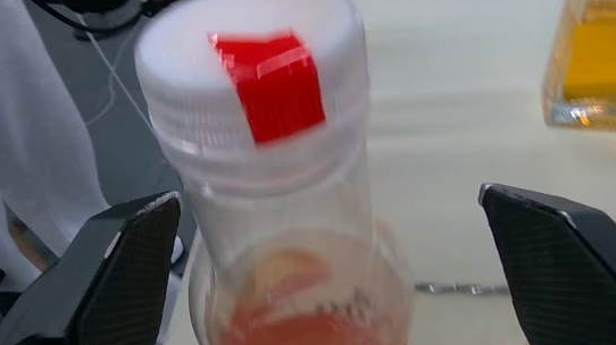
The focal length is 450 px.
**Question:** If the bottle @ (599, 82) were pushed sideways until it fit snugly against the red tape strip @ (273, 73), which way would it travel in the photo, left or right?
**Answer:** left

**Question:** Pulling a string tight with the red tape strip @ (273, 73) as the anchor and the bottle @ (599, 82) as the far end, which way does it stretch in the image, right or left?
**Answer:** right

